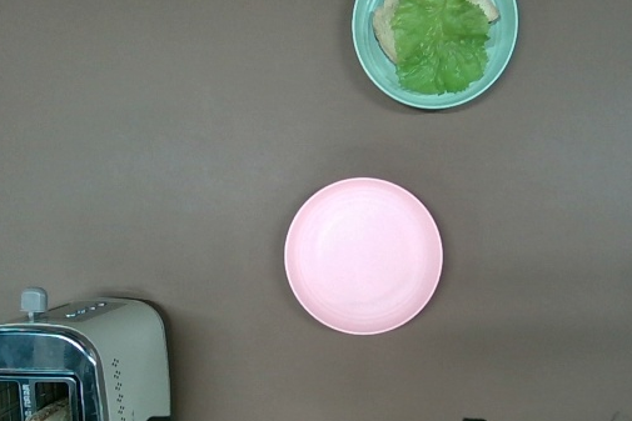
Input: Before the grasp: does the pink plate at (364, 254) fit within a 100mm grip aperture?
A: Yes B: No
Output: B: No
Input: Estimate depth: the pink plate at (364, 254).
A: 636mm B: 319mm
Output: A: 636mm
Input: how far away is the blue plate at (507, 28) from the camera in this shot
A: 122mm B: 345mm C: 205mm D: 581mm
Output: D: 581mm
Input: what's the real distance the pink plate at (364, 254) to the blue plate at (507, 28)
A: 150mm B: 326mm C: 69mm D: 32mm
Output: B: 326mm
